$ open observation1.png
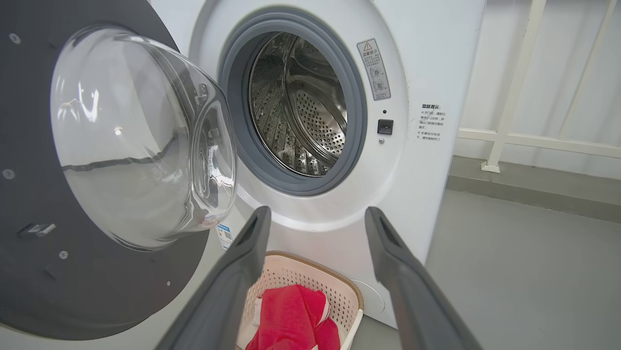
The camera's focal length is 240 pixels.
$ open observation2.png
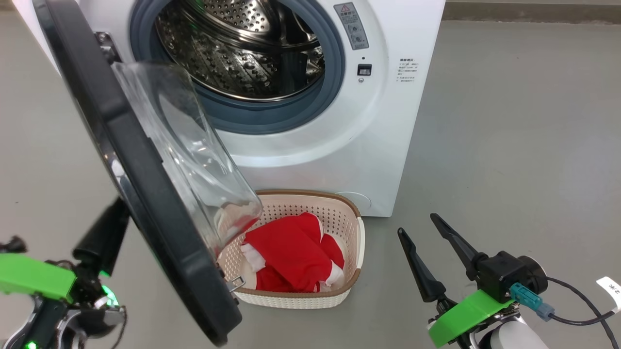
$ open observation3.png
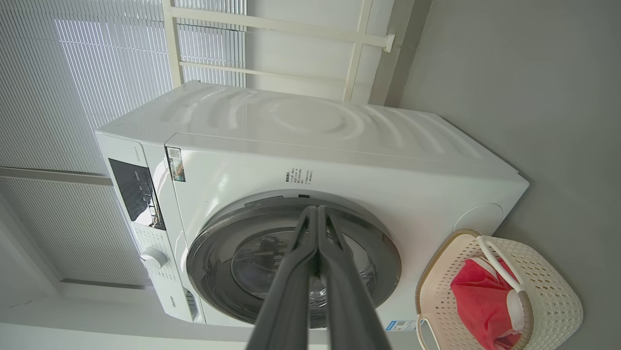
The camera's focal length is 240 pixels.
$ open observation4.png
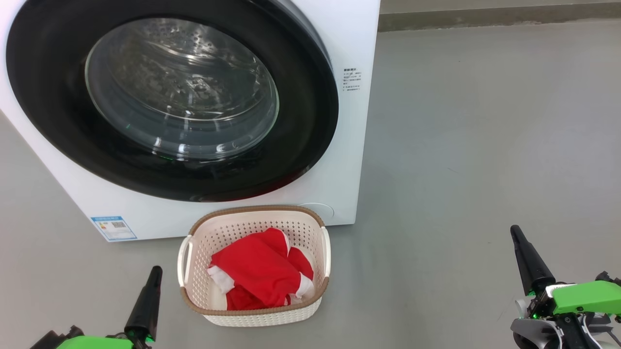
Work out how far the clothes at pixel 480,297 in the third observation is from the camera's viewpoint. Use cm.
41.8cm
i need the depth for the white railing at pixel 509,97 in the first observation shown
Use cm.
86.0cm
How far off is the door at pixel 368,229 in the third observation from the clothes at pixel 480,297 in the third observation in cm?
23.9cm
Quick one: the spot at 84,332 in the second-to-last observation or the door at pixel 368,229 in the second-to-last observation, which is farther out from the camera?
the spot at 84,332 in the second-to-last observation
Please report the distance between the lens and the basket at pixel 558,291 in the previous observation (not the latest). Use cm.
32.4cm
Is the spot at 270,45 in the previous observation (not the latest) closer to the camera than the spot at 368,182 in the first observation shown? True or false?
false
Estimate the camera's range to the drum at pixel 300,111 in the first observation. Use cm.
76.6cm
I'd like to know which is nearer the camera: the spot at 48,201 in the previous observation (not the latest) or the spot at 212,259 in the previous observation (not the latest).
the spot at 212,259 in the previous observation (not the latest)
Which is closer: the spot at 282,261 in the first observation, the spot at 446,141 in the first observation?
the spot at 446,141 in the first observation
